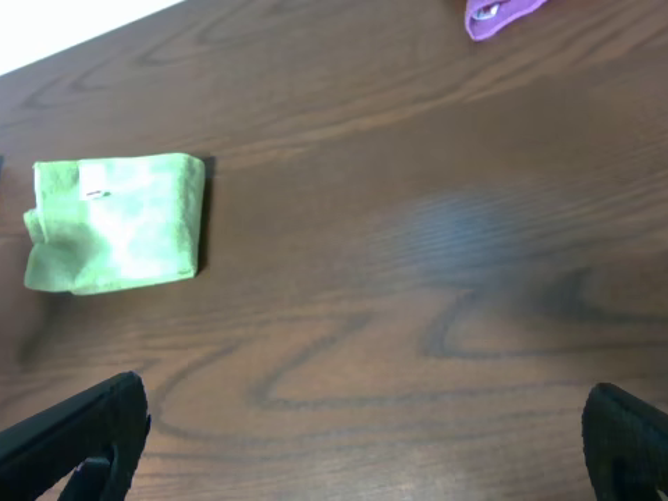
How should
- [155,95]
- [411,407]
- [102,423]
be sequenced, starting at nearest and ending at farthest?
1. [102,423]
2. [411,407]
3. [155,95]

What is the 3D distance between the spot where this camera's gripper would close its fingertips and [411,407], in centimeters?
22.7

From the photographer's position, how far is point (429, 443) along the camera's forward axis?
291 millimetres

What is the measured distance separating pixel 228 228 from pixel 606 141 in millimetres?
332

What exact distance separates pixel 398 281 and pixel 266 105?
26.3 cm

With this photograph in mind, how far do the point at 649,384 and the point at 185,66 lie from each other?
23.11 inches

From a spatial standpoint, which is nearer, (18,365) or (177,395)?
(177,395)

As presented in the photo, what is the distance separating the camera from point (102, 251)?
1.388 feet

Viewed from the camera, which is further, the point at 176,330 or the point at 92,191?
the point at 92,191

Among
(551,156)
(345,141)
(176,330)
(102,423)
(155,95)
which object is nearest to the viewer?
(102,423)

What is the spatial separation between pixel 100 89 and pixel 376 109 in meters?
0.411

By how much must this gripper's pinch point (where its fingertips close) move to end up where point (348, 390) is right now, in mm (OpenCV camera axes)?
(5, 66, 231)

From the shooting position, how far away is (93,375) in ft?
1.366

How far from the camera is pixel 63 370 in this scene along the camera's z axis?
0.431 metres

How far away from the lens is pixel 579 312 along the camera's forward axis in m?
0.292

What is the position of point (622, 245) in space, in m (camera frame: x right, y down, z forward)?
(0.201, -0.003, 0.299)

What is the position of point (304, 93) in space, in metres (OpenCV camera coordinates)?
(-0.031, -0.166, 0.480)

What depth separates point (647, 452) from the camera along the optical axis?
68mm

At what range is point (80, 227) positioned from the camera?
43.9 centimetres

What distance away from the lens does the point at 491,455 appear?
275 millimetres

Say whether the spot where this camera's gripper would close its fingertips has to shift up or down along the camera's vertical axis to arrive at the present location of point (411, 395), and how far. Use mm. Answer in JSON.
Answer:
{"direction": "down", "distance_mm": 66}

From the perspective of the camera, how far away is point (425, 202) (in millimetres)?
370

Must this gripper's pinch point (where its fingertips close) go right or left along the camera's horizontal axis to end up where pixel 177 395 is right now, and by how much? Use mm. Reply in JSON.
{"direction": "left", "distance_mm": 132}

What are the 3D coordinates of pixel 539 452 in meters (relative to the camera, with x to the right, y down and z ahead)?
(0.125, 0.123, 0.266)

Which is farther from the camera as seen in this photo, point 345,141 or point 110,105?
point 110,105

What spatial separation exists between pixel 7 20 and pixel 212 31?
1.103ft
